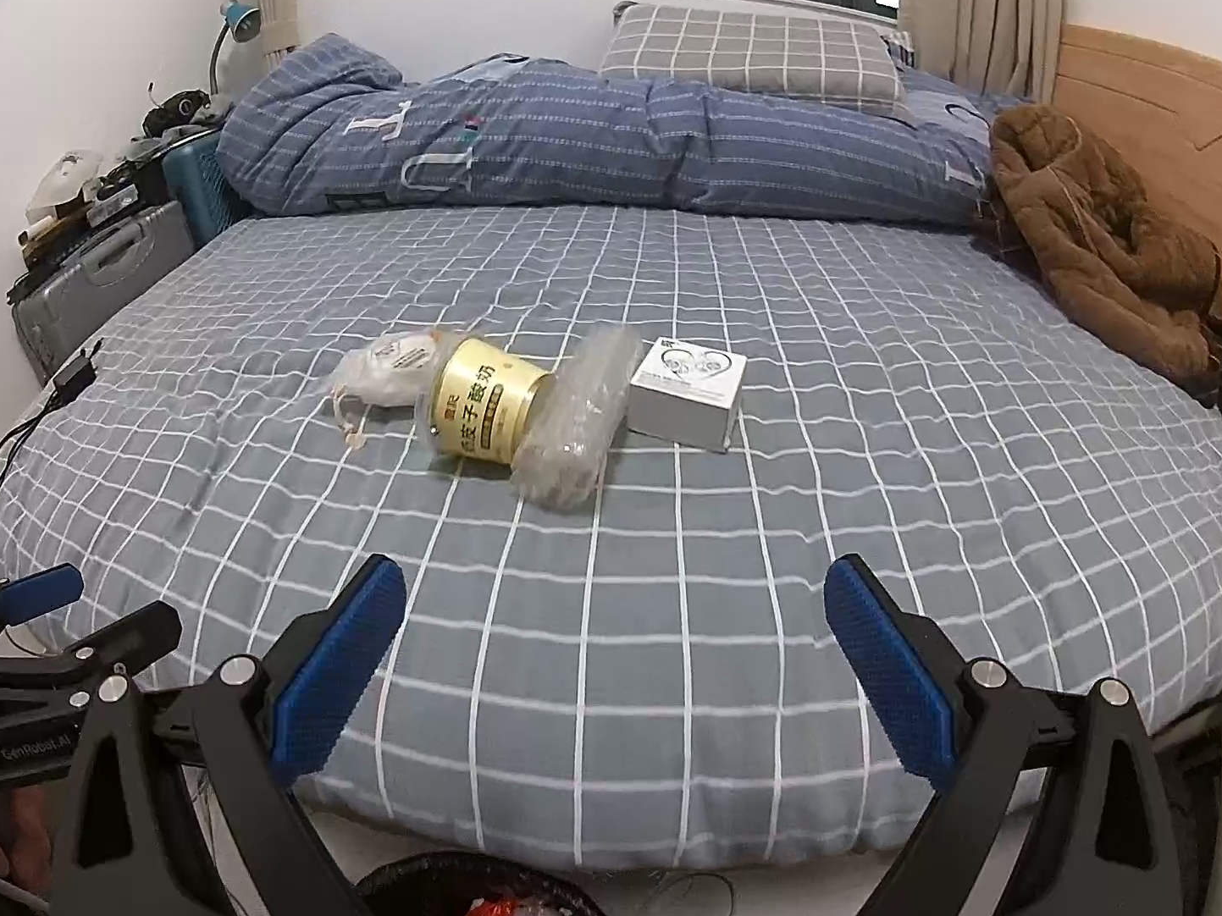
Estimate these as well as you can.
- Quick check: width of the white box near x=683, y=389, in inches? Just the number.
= 2.9
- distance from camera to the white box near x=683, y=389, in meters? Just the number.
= 0.346
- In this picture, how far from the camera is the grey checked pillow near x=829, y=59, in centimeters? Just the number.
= 77.5
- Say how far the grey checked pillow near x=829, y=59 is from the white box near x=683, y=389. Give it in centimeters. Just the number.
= 88.1
